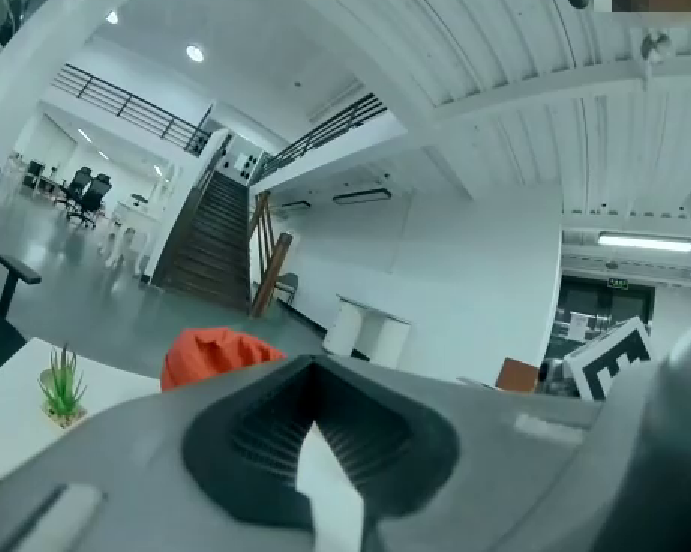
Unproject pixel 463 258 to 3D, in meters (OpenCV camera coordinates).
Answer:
(1.326, -0.167, 2.447)

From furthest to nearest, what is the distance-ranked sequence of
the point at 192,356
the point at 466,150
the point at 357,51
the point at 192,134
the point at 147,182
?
the point at 192,134
the point at 147,182
the point at 466,150
the point at 357,51
the point at 192,356

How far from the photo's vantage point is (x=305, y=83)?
3807 mm

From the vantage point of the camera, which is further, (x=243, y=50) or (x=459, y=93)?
(x=243, y=50)

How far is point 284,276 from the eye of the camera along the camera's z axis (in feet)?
13.67

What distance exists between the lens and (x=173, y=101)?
11.482 feet

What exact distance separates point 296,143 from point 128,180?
12.191 ft

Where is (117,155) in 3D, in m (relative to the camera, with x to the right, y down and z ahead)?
(-4.704, -2.415, 2.861)

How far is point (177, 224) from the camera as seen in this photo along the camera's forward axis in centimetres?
206.6

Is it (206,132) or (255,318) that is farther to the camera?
(206,132)

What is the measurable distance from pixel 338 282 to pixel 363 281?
1.613ft

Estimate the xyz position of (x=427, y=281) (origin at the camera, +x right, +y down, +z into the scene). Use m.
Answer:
(0.971, 0.072, 2.664)

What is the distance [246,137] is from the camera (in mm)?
5133

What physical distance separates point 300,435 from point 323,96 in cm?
574.2

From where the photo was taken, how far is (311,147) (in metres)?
3.59

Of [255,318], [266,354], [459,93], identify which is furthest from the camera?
[255,318]

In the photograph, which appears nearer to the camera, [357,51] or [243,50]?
[357,51]

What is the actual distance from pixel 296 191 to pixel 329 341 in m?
3.08

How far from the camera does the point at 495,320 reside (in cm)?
207.5

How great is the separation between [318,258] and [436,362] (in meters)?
2.59

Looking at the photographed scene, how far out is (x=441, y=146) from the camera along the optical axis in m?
1.86

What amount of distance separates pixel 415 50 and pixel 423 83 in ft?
1.00

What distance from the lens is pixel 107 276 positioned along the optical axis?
5.072 ft
